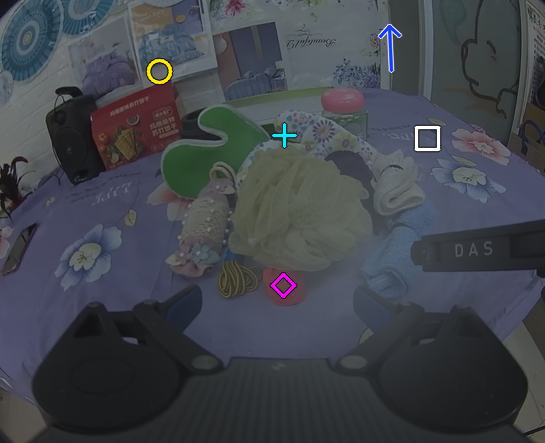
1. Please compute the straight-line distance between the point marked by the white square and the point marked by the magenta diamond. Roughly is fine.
roughly 0.45m
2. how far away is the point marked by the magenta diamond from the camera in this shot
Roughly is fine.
roughly 0.21m
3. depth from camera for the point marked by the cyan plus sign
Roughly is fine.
roughly 0.32m
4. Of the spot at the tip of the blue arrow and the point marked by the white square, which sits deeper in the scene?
the spot at the tip of the blue arrow
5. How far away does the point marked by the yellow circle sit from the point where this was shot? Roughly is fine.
roughly 0.51m
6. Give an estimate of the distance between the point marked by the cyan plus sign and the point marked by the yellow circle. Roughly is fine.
roughly 0.46m
